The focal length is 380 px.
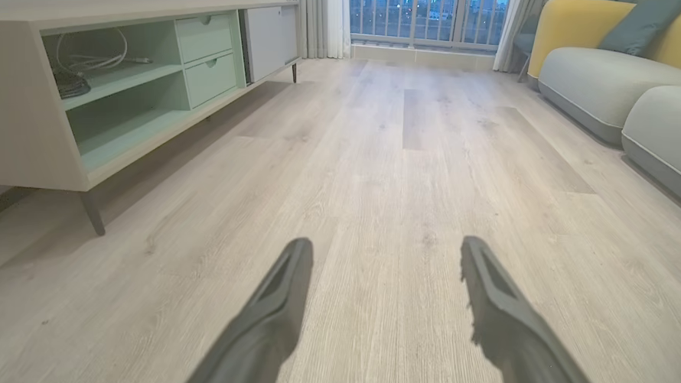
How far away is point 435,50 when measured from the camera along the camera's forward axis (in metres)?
4.005

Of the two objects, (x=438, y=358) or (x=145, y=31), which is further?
(x=145, y=31)

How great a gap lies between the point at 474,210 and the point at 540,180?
41.6 cm

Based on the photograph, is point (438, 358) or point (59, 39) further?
point (59, 39)

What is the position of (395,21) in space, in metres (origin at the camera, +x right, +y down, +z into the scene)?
(0.584, -1.800, 3.960)

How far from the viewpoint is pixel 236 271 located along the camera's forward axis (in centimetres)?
93.2

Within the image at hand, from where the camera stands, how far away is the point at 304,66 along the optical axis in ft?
10.961

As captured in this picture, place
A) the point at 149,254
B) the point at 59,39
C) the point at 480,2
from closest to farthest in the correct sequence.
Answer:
the point at 149,254 → the point at 59,39 → the point at 480,2

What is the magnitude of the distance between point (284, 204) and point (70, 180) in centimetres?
52.4

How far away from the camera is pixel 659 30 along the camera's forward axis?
206.8 cm

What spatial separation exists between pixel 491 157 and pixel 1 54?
5.071 ft

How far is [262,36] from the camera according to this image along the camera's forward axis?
1937 mm

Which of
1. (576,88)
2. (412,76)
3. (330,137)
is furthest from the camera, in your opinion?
(412,76)

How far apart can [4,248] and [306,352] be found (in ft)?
2.836

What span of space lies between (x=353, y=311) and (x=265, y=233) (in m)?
0.384

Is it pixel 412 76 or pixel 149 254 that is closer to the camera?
pixel 149 254

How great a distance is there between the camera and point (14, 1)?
1122mm

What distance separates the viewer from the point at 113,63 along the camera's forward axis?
1250mm

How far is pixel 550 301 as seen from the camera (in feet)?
2.625

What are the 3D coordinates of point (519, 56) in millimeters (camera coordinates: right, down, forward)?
(1760, -1353, 3522)

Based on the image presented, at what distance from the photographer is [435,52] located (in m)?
3.752

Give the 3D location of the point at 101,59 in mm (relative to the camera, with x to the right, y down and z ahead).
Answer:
(-728, -406, 1255)

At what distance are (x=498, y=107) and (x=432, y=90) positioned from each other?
1.766 feet
